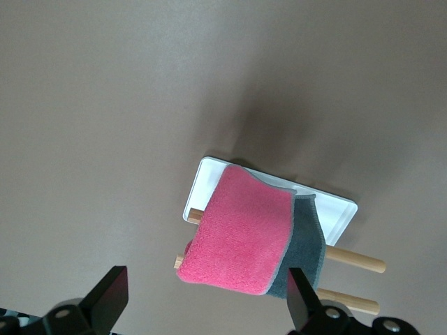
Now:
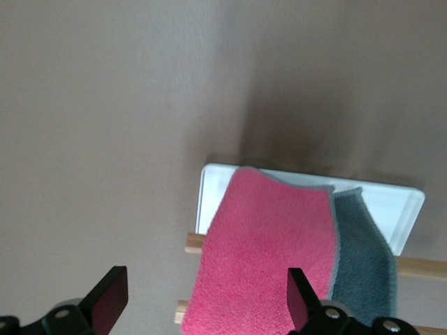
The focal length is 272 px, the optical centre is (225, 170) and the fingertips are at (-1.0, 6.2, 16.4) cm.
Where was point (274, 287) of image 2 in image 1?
[245, 253]
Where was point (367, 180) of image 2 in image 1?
[321, 189]
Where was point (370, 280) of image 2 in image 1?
[307, 257]
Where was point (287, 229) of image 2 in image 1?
[259, 216]
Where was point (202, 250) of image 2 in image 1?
[201, 221]
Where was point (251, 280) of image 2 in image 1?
[230, 246]
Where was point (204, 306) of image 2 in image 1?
[197, 258]
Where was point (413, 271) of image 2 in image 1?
[335, 255]
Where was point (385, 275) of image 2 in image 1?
[317, 255]
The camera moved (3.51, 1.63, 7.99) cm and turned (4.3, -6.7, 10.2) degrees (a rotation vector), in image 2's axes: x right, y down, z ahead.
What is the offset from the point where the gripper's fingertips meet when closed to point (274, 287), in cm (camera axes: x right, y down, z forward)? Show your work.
In image 1: (245, 253)
Lens distortion: small
Corrected for the turn = (245, 253) rotated by (-4.3, 6.7, -10.2) degrees = (295, 270)
Disparity in x = 295 - 274 = 21 px
Pixels from centre = 295 - 225 = 70 px
Depth = (focal length × move right - pixels from centre × move ahead) / disparity = (272 × 3.51 - 70 × 7.99) / 21 = (954.72 - 559.3) / 21 = 395.42 / 21 = 18.8 cm
Right of the camera = (x - centre x) × depth / focal length = (274 - 225) × 18.8 / 272 = 3.4 cm
Down from the camera = (y - centre y) × depth / focal length = (287 - 170) × 18.8 / 272 = 8.1 cm
Offset = (right, down, depth) - fingertips = (3.4, 8.1, 18.8) - (-1.0, 6.2, 16.4) = (4.4, 1.9, 2.4) cm
Would the fingertips close on that exact spot? no
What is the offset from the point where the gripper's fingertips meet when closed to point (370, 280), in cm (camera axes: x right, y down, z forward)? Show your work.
In image 1: (307, 257)
Lens distortion: small, but the shift is too small to rely on once the turn is undone
Depth by eye ≈ 19.5 cm
Right of the camera ≈ 10.5 cm
Down from the camera ≈ 8.0 cm
Offset = (right, down, depth) - fingertips = (10.5, 8.0, 19.5) - (-1.0, 6.2, 16.4) = (11.5, 1.8, 3.1) cm
Would the fingertips close on that exact spot? no
